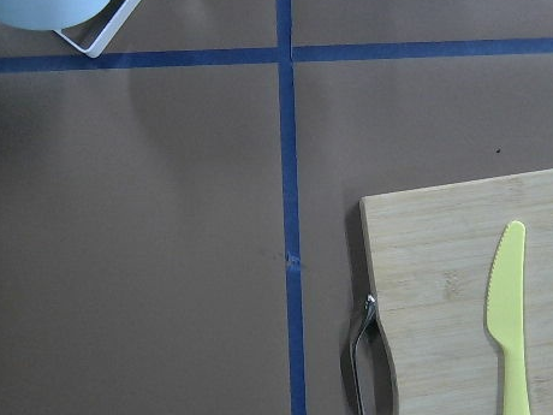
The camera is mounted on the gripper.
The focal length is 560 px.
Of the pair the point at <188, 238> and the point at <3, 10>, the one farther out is the point at <188, 238>.
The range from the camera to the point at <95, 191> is 14.4 in.
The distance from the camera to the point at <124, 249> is 14.4 in.
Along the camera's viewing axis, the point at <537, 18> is 14.1 in out.
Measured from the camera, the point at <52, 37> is 14.5 in away.
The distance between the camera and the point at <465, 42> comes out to 14.2 in.
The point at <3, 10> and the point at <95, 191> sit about 5.1 in from each other.
